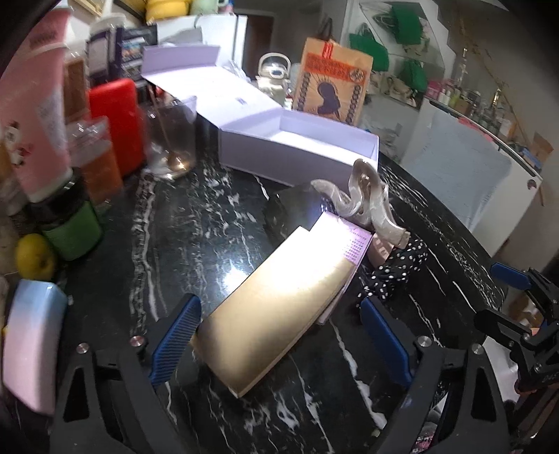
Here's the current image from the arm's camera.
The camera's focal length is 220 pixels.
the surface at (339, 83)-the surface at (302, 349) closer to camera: The surface at (302, 349).
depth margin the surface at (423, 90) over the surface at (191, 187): 1.386 m.
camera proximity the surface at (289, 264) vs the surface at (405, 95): The surface at (289, 264).
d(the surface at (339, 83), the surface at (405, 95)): 2.370 m.
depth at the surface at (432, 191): 0.727 m.
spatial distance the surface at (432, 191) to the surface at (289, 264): 0.907 m.
